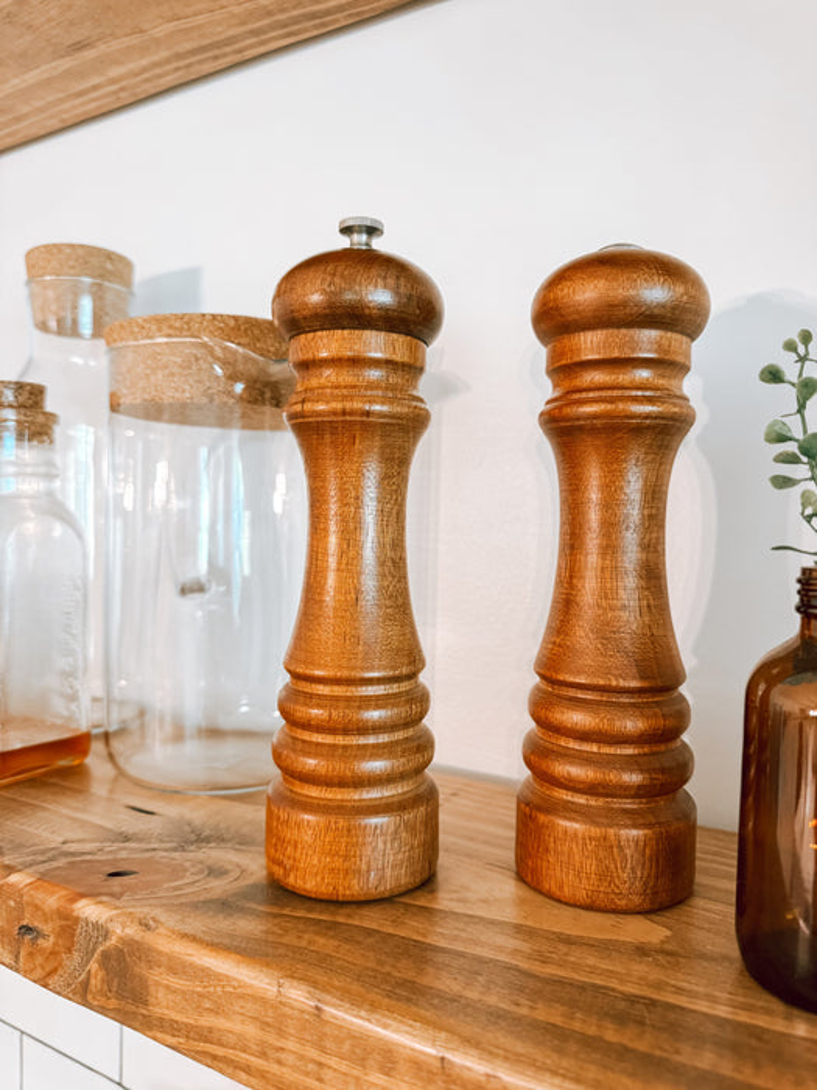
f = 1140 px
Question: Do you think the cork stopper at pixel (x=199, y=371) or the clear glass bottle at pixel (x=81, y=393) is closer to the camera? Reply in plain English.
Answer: Of the cork stopper at pixel (x=199, y=371) and the clear glass bottle at pixel (x=81, y=393), the shallower in depth is the cork stopper.

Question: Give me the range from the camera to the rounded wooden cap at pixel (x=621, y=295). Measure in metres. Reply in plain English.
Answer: The rounded wooden cap at pixel (x=621, y=295) is at a depth of 0.401 m.

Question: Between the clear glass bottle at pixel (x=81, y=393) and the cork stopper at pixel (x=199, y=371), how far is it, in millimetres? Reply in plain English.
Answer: The cork stopper at pixel (x=199, y=371) and the clear glass bottle at pixel (x=81, y=393) are 150 mm apart.

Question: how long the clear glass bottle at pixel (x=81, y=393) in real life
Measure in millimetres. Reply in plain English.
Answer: Measured end to end, the clear glass bottle at pixel (x=81, y=393) is approximately 270 mm.

